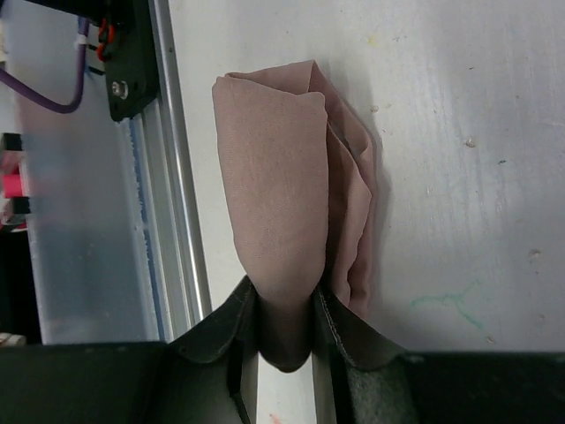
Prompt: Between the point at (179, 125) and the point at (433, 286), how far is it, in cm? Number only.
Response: 18

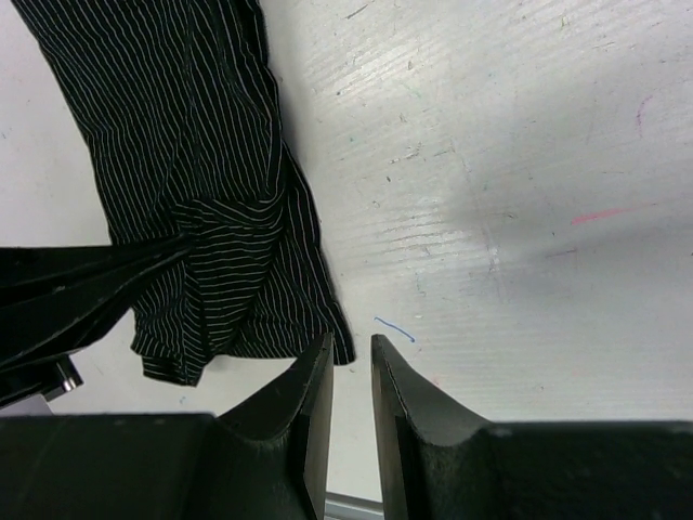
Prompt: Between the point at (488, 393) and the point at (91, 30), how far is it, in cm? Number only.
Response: 27

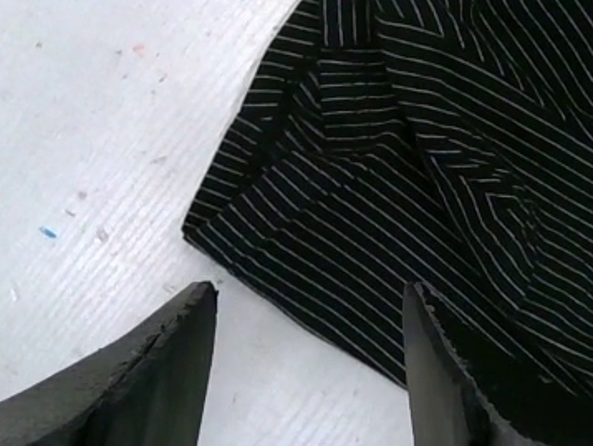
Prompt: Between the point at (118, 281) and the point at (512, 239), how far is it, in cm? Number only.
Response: 14

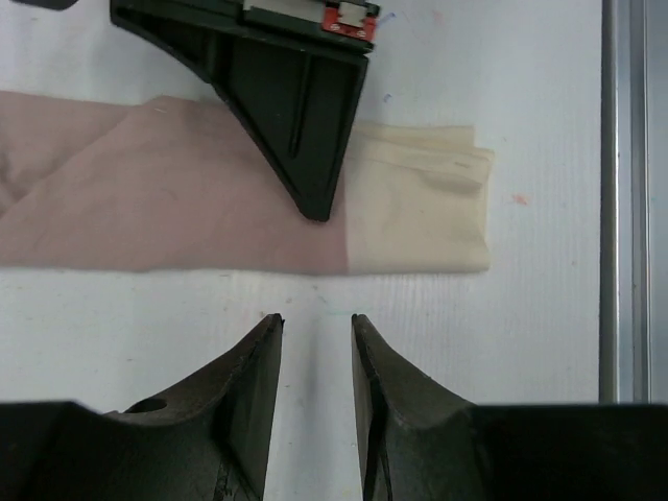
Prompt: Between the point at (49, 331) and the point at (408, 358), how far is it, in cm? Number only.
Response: 19

